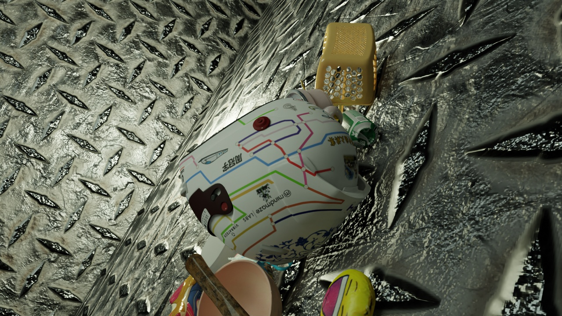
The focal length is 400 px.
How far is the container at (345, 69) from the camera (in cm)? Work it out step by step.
Edge pixels: (345, 22), (345, 105)
Real size ≈ 17.8 cm
Size in pixels = 105 − 22 = 83 px
Distance from the camera = focal length × real size ÷ size in pixels = 400 × 17.8 ÷ 83 = 85.8 cm
